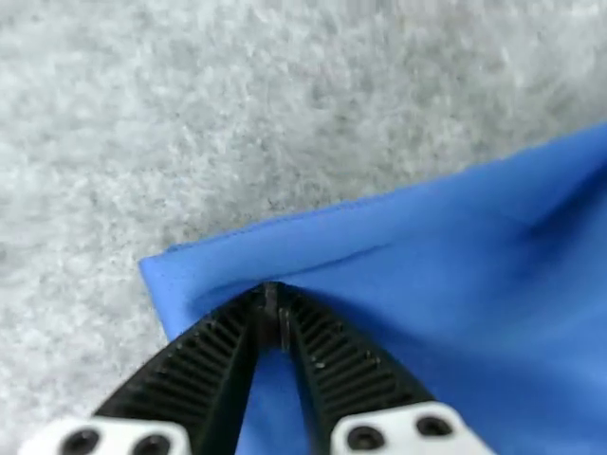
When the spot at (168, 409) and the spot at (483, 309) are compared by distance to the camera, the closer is the spot at (168, 409).
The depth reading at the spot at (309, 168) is 11.1 cm.
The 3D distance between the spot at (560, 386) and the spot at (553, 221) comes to 4.9 cm.
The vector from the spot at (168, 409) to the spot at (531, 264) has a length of 10.2 cm.
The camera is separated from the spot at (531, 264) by 12.2 cm.
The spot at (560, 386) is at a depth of 12.6 cm.
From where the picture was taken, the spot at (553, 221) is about 11.9 cm away.
